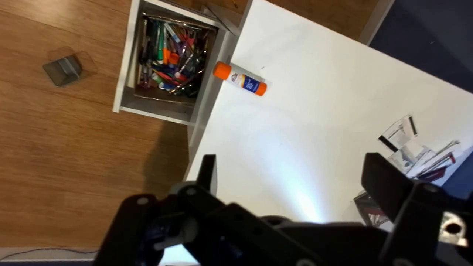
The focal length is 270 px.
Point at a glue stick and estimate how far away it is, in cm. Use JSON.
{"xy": [230, 75], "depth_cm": 48.8}
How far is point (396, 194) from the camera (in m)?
0.127
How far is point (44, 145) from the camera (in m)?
1.288
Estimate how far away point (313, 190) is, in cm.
70.9
